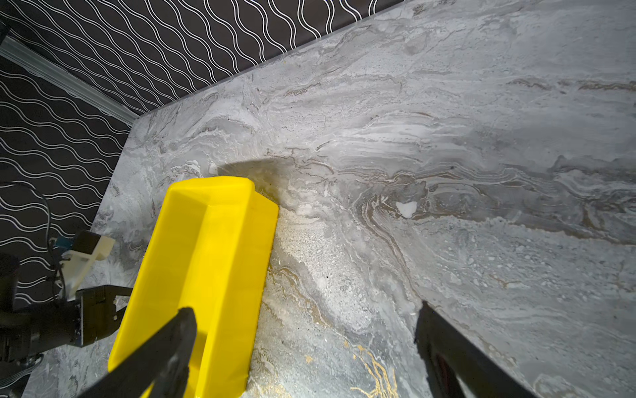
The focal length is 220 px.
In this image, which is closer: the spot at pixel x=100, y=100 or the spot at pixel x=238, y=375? spot at pixel x=238, y=375
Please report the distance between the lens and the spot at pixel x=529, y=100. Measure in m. 0.223
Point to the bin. x=213, y=258
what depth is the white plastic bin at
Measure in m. Not in the image.
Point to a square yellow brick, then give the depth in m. Square yellow brick not visible.
